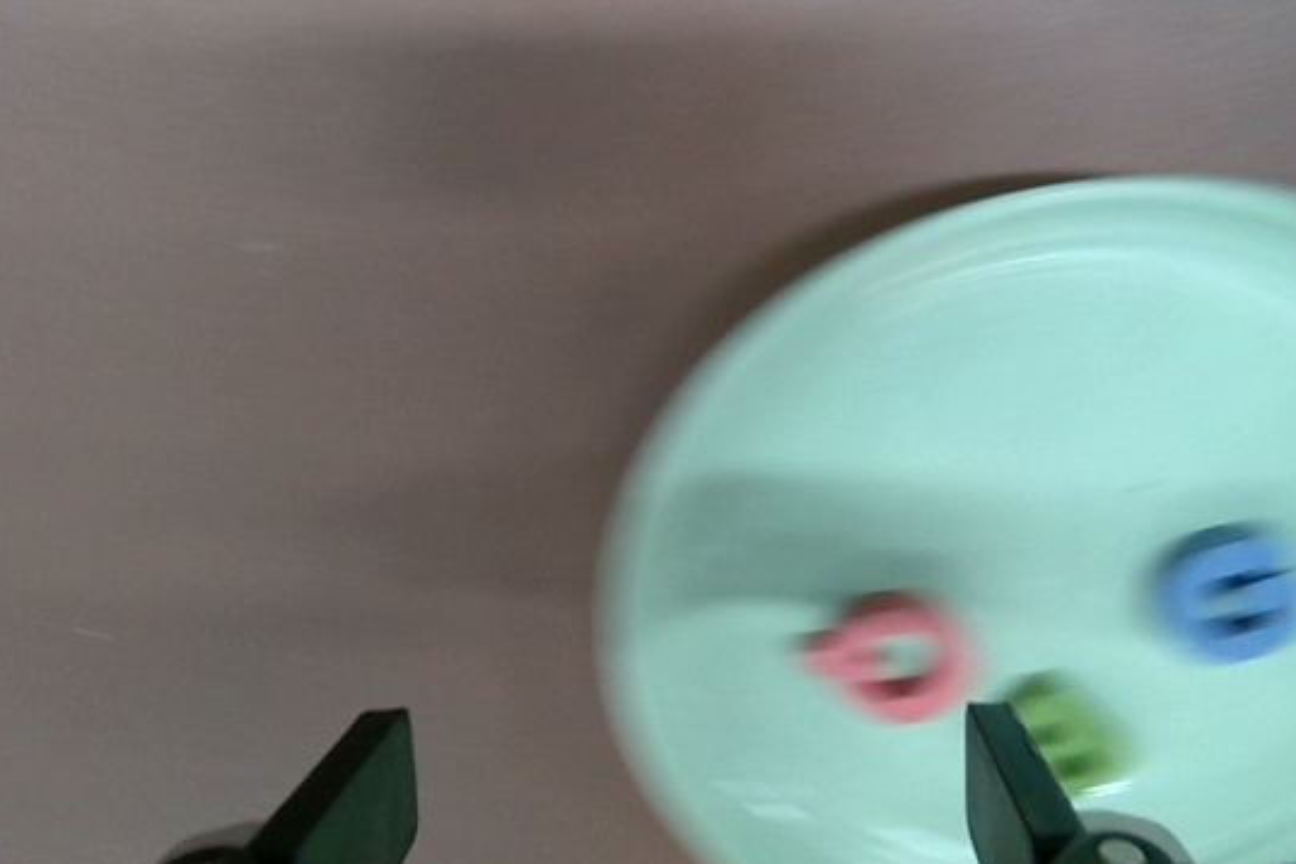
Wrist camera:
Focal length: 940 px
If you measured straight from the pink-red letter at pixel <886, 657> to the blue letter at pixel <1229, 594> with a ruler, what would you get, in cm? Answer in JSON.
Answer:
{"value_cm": 7.7}
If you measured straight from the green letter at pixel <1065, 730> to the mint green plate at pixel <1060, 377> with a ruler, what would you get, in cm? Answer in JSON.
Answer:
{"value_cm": 8.7}
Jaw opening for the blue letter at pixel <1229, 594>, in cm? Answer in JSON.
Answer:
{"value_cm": 2.8}
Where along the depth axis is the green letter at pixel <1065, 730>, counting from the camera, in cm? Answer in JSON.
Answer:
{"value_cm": 21.8}
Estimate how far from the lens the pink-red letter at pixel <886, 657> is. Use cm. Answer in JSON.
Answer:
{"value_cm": 21.9}
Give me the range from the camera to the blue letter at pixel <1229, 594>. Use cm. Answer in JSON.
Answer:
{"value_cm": 20.4}
